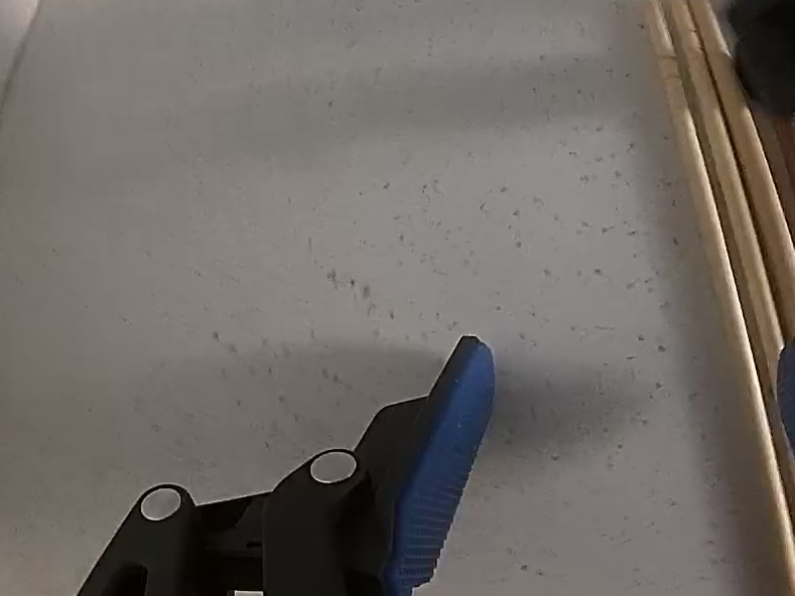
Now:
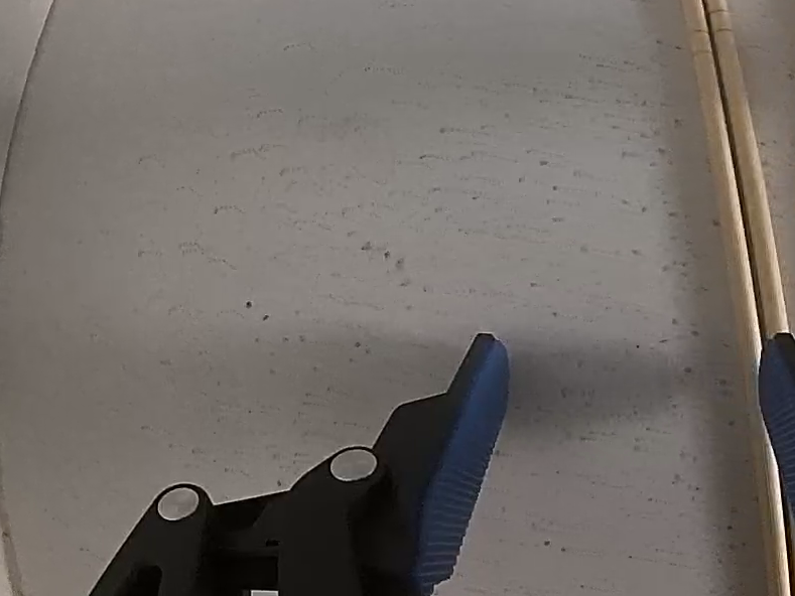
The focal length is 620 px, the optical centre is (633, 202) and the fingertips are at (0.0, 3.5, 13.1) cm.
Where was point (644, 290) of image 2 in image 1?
[609, 309]
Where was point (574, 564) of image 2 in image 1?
[556, 589]
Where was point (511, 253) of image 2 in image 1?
[476, 278]
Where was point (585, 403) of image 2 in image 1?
[556, 423]
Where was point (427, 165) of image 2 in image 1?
[390, 195]
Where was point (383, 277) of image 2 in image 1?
[350, 305]
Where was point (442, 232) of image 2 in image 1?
[407, 259]
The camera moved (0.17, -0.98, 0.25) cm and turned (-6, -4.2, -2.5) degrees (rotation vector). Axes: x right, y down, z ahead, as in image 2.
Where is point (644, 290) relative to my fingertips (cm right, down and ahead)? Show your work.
Same point in image 1: (609, 309)
Lens distortion: small
Corrected for the turn = (609, 309) rotated by (6, 4.2, 2.5) degrees = (651, 243)
Shift in y = 243 - 290 = -47 px
Pixels from centre = 243 - 202 = 41 px
Depth = (focal length * move down - pixels from centre * move ahead) / shift = (620 * (-0.98) - 41 * 0.25) / (-47) = (-607.6 - 10.25) / (-47) = -617.85 / (-47) = 13.1 cm
Right of the camera = (x - centre x) * depth / focal length = (644 - 633) * 13.1 / 620 = 0.2 cm
Down from the camera = (y - centre y) * depth / focal length = (290 - 202) * 13.1 / 620 = 1.9 cm
From the fingertips = (right, down, depth) - fingertips = (0.2, 1.9, 13.1) - (0.0, 3.5, 13.1) = (0.2, -1.6, 0.0) cm
Would the fingertips close on that exact spot? maybe
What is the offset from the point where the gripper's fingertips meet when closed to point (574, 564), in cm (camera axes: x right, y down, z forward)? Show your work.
Same point in image 1: (556, 589)
Lens distortion: too large to triangulate
Estimated depth ≈ 11.7 cm
Right of the camera ≈ -1.3 cm
Down from the camera ≈ 7.8 cm
From the fingertips = (right, down, depth) - fingertips = (-1.3, 7.8, 11.7) - (0.0, 3.5, 13.1) = (-1.3, 4.3, -1.4) cm
Would the fingertips close on that exact spot? no
